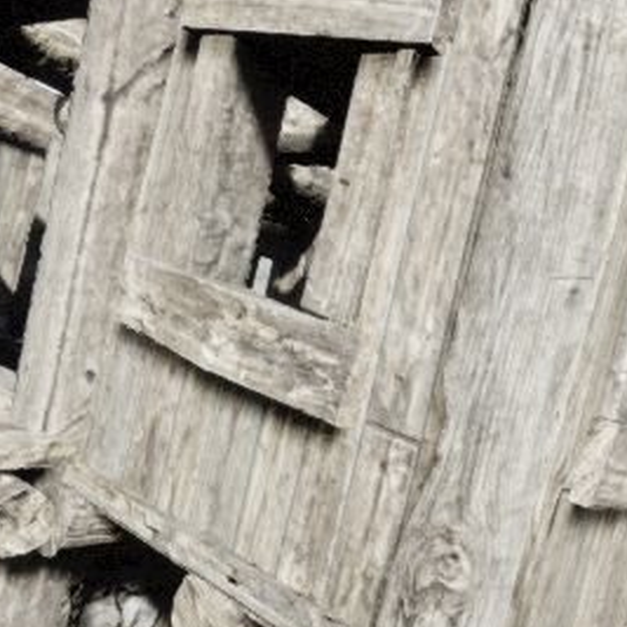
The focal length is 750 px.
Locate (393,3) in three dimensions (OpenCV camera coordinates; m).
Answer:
(0.27, -1.04, 2.69)

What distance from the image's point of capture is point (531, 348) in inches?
86.6

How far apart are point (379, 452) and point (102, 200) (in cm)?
181

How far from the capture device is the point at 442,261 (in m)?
2.48

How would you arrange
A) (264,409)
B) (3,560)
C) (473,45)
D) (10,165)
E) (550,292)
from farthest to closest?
(10,165), (3,560), (264,409), (473,45), (550,292)

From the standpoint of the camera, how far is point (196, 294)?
121 inches

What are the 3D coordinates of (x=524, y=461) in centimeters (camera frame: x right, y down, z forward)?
(62, 44, 218)

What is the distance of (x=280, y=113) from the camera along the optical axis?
354cm

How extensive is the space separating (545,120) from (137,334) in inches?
77.2

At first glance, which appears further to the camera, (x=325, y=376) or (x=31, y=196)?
(x=31, y=196)

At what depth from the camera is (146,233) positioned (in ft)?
11.4

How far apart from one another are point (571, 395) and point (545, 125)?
2.63 ft

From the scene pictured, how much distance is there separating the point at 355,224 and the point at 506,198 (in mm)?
573

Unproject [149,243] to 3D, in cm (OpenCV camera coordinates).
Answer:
(-74, -30, 344)

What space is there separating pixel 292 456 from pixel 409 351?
2.02ft

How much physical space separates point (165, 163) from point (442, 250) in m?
1.54

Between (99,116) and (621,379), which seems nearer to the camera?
(621,379)

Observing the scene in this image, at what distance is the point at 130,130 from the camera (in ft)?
11.5

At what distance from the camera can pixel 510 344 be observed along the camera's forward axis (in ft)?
7.27

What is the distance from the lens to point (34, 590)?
3409 millimetres

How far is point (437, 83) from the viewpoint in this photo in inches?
104

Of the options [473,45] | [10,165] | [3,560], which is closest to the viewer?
[473,45]

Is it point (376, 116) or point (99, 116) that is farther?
point (99, 116)
